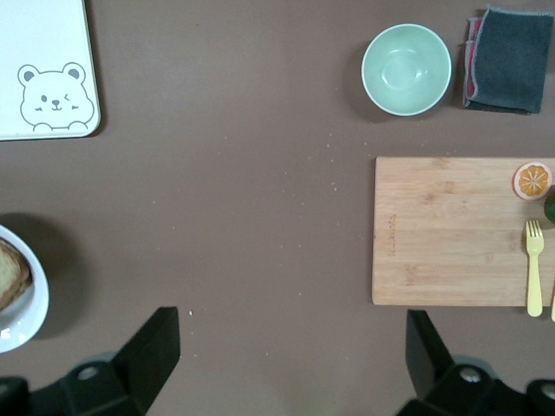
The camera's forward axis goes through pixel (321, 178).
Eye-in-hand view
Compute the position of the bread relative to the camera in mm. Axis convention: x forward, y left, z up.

[584, 466, -157]

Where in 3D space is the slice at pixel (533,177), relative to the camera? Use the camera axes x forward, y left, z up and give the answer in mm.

[568, -313, 2]

